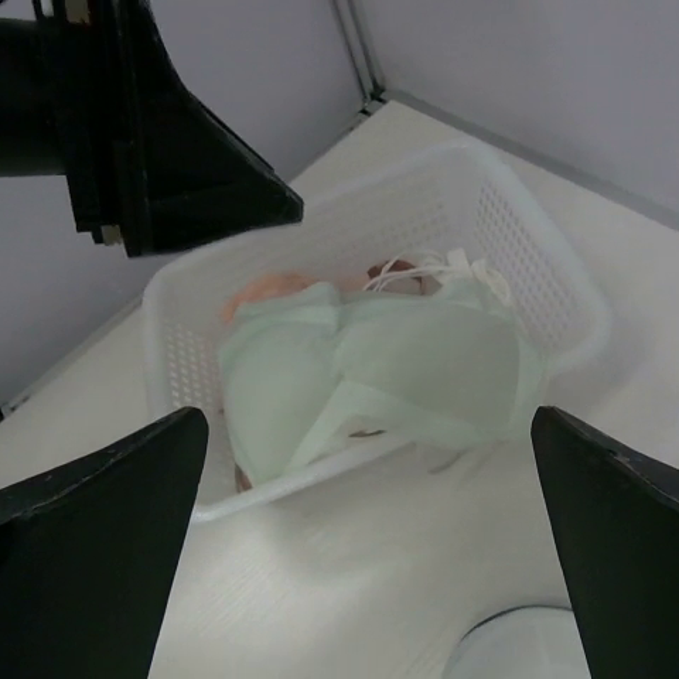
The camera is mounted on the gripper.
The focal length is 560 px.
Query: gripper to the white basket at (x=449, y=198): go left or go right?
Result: Right.
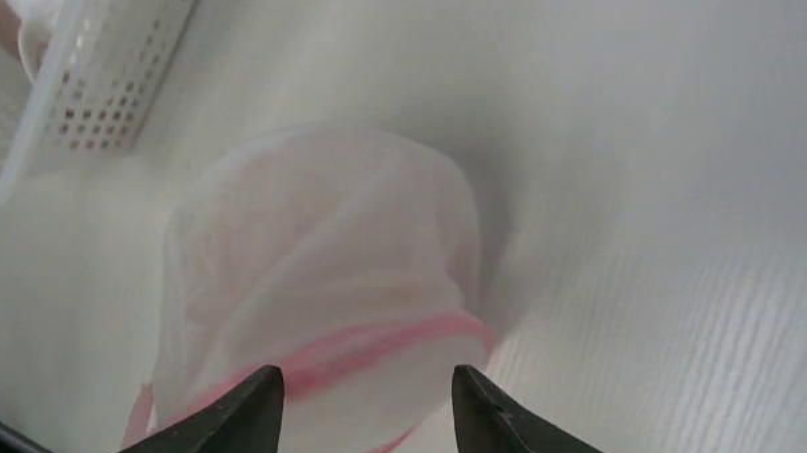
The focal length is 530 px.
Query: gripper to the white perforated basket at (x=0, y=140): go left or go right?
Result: Left.
